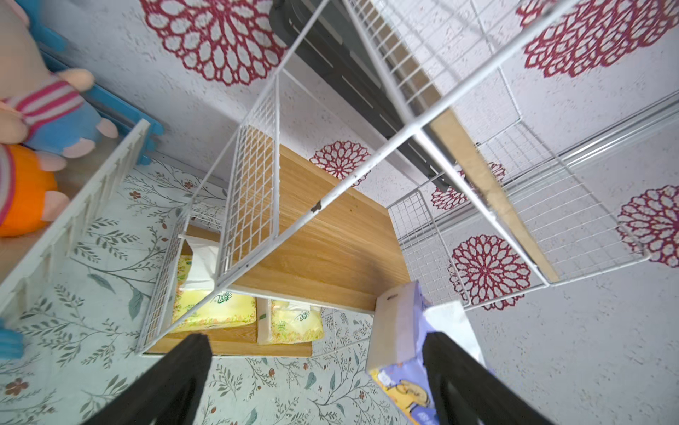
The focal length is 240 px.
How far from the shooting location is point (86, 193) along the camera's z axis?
0.889 ft

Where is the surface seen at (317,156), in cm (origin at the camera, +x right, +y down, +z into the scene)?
(-1.5, -12.0, 56.6)

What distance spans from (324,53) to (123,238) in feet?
1.253

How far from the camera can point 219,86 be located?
0.411 meters

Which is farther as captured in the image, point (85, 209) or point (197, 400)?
point (85, 209)

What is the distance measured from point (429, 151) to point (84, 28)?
1.613ft

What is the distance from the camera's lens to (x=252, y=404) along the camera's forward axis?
1.205 ft

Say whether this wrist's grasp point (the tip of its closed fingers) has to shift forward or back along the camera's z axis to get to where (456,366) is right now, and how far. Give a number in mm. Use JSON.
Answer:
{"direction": "back", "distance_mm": 19}

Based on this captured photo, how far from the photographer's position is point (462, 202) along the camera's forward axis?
0.775m

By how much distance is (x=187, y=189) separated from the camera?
0.472m

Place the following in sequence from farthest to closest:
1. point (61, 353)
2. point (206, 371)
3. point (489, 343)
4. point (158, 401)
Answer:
point (489, 343) → point (61, 353) → point (206, 371) → point (158, 401)

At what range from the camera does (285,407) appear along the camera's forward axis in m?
0.398

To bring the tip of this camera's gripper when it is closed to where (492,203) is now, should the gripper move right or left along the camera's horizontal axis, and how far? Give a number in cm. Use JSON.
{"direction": "right", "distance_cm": 9.3}

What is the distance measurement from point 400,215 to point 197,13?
2.219ft

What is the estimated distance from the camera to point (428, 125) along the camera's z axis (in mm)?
89

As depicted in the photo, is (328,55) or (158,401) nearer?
(158,401)

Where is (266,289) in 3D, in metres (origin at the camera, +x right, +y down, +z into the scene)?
(-0.047, 0.062, 0.199)

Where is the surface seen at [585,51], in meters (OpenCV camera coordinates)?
(0.478, -0.269, 0.431)

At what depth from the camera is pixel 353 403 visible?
494mm

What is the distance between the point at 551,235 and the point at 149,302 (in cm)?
92.5

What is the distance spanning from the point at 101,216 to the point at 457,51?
615 millimetres

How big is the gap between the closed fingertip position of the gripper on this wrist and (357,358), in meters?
0.545

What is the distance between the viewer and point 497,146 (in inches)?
23.17

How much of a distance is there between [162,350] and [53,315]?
125 millimetres

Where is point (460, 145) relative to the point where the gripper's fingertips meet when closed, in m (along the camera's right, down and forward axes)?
(0.057, -0.076, 0.003)

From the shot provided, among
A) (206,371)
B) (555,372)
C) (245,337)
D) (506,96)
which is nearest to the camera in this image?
(206,371)
